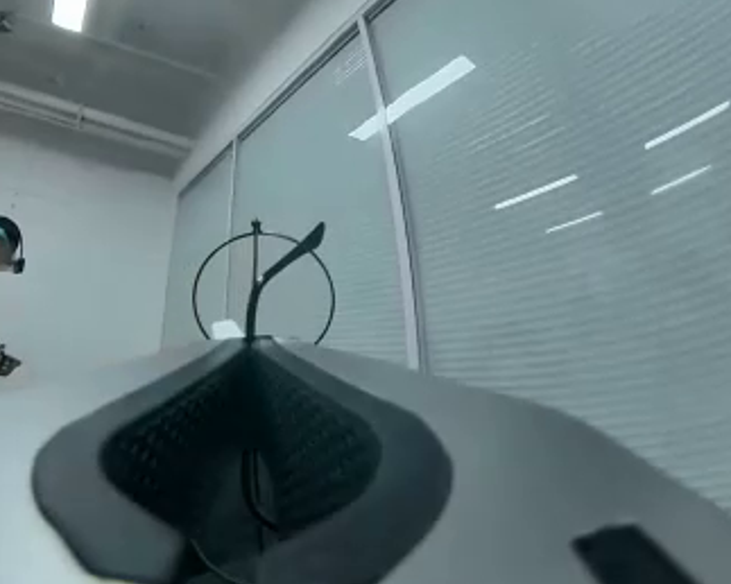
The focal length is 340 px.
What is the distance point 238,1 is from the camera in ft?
6.003

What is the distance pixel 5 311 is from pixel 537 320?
2.907 metres

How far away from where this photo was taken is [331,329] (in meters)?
1.175

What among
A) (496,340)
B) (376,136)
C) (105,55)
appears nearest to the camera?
(496,340)

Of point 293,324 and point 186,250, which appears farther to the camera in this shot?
point 186,250

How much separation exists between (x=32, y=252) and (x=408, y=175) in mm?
2628

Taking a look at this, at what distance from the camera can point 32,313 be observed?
1.761 meters

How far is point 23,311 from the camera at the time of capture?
1715mm

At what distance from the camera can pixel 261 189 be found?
1.550m

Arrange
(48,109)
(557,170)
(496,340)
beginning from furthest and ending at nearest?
(48,109) → (496,340) → (557,170)

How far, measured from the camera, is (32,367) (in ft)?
5.750

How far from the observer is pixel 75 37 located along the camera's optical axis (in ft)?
5.053

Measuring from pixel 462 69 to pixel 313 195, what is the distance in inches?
27.31

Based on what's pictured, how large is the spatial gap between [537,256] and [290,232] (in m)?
0.914

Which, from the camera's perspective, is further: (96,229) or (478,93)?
(96,229)

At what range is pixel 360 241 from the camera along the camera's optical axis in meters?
1.103

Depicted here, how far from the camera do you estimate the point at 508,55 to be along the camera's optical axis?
766 millimetres

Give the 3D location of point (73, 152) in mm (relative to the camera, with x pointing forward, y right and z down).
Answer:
(1967, -2366, -1012)

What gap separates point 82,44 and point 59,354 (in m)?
2.555

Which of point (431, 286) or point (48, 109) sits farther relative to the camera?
point (48, 109)

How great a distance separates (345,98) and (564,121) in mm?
799

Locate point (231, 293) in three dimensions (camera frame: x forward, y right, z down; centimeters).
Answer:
(165.1, -64.7, 2.9)

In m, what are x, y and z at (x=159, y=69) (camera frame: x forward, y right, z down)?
(2.114, -1.694, -1.849)
